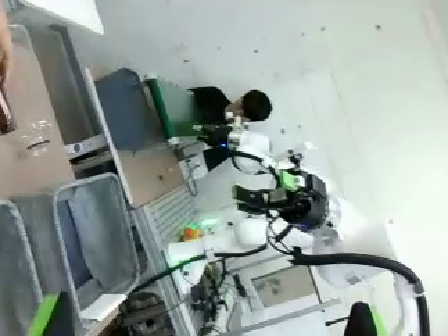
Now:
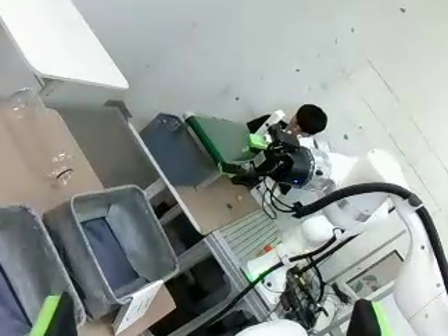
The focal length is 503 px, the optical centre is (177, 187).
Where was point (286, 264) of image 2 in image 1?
[209, 258]
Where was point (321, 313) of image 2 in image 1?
[222, 305]
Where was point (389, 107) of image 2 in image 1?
[334, 116]
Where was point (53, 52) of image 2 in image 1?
out of view
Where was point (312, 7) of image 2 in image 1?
out of view
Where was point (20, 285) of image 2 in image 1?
out of view
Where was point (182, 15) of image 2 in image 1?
out of view
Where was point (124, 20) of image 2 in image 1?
out of view
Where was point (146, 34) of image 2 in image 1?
out of view
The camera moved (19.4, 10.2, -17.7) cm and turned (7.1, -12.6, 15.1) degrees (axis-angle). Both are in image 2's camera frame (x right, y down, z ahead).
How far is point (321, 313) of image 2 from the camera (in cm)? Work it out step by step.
In image 1: (222, 305)
Lens distortion: too large to triangulate
Depth by eye ≈ 239.3 cm
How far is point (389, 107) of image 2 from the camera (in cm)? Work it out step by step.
In image 1: (334, 116)
Lens distortion: too large to triangulate
Depth by eye ≈ 322.5 cm
